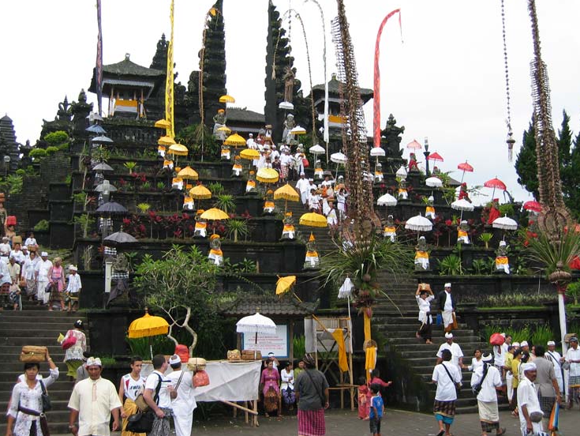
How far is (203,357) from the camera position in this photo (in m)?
16.9

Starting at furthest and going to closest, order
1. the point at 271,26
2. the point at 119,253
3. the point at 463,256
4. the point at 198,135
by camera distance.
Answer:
1. the point at 271,26
2. the point at 198,135
3. the point at 463,256
4. the point at 119,253

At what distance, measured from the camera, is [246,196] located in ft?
94.8

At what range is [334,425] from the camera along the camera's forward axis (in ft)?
47.5

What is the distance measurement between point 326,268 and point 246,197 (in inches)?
508

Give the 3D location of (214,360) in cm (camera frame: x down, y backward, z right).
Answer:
(305, -1555, -162)

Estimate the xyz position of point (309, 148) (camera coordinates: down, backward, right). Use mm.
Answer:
(-3702, -38821, 1058)

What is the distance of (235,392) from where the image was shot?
1486cm

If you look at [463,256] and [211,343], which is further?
[463,256]

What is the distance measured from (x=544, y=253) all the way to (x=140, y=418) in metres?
11.9

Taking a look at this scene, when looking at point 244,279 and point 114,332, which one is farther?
point 244,279

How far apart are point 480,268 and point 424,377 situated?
10.6m

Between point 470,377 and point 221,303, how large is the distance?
6.13 meters

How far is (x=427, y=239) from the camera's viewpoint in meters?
28.3

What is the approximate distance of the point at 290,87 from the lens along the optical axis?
43.0 metres

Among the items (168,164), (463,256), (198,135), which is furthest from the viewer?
(198,135)

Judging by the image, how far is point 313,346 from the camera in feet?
56.0

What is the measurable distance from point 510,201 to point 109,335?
24.4 metres

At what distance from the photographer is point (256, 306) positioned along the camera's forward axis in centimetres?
1610

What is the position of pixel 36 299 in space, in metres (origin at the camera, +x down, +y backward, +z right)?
(2.24, -19.99, -6.95)

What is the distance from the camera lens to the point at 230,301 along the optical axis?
16.9 metres

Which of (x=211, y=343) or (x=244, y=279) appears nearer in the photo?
(x=211, y=343)

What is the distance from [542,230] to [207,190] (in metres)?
12.8
